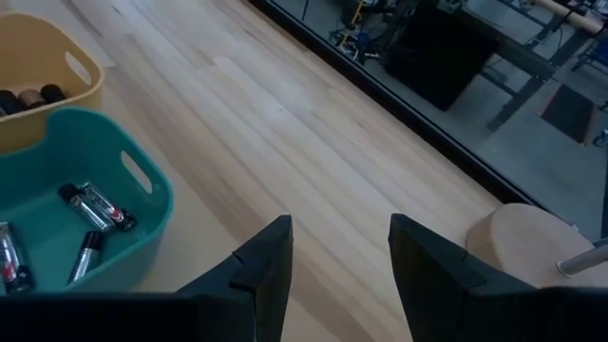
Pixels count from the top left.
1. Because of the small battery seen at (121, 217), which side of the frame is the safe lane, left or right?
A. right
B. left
A
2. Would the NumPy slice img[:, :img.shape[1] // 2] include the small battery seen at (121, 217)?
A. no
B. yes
B
